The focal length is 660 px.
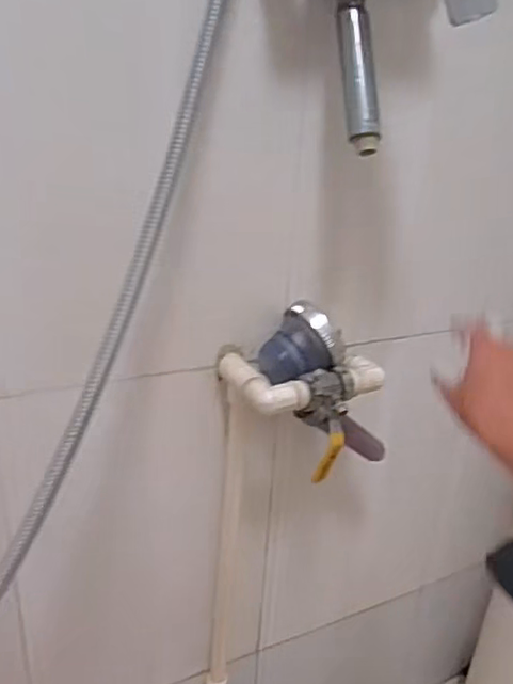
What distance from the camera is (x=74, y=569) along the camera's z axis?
2.343 feet

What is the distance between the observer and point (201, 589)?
0.839 meters

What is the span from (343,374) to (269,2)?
0.331 meters

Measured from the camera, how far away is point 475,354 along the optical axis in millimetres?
487

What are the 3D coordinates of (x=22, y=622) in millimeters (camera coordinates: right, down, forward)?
(-251, 301, 687)

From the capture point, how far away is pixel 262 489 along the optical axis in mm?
774

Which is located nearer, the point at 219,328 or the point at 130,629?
the point at 219,328

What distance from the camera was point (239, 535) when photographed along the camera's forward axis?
2.505ft

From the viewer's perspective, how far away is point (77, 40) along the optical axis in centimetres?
57.0

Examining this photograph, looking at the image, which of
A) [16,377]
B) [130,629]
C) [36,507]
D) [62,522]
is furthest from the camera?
[130,629]

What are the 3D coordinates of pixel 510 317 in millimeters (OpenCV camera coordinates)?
(326, -30, 849)

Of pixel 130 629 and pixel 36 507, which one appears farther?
pixel 130 629

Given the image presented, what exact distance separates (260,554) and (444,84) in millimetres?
578

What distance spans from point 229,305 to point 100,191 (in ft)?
0.544

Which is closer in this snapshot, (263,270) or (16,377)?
(16,377)

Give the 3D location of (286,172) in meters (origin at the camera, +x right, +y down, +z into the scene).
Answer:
(0.029, -0.160, 0.660)

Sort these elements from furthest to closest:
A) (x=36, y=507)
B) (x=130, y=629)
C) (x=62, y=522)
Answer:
(x=130, y=629), (x=62, y=522), (x=36, y=507)

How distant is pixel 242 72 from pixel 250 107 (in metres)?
0.029

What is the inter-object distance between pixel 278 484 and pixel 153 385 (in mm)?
215

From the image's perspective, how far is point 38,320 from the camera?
1.943 ft

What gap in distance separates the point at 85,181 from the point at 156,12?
15.4 centimetres

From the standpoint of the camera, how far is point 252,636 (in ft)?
2.871

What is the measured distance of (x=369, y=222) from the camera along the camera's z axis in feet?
2.381
